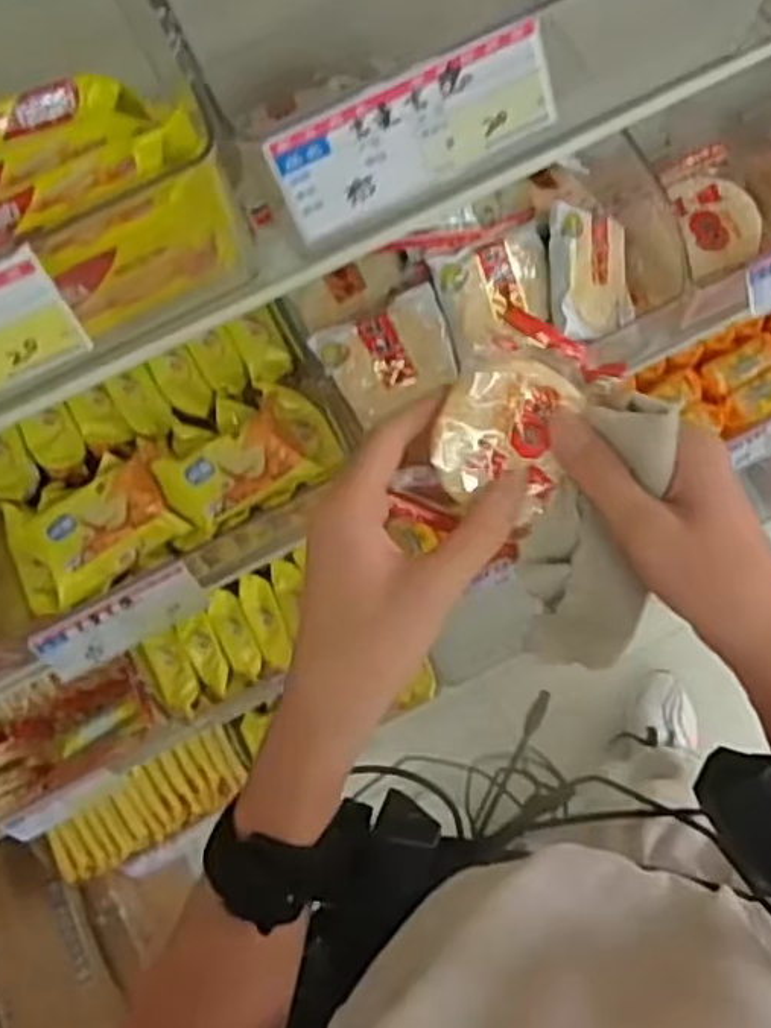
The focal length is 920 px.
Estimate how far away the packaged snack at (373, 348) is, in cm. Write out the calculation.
Edges: (326, 376), (445, 315)
True span ≈ 8.7 cm
Span in the image = sqrt((445 - 326)^2 + (376 - 315)^2) = 134 px
Depth = focal length * true span / span in the image = 920 * 8.7 / 134 = 59.7 cm
